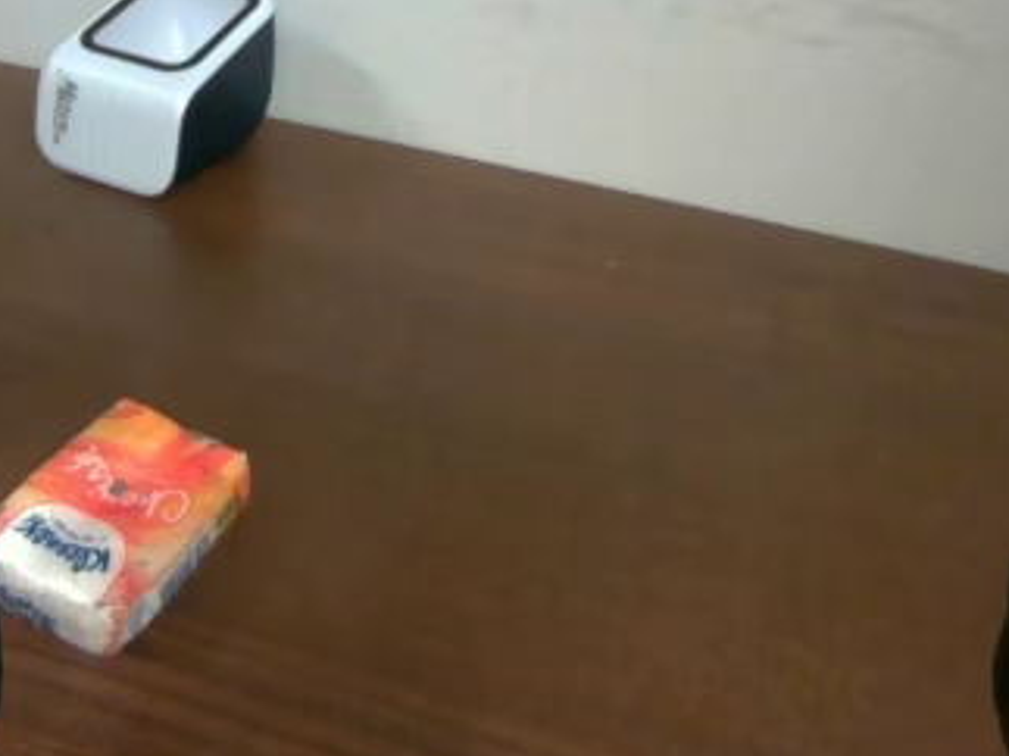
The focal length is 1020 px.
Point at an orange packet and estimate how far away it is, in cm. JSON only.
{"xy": [92, 542], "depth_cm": 29.2}
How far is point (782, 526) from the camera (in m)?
0.380
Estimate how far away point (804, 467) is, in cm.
41.4
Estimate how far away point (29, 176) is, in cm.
54.6
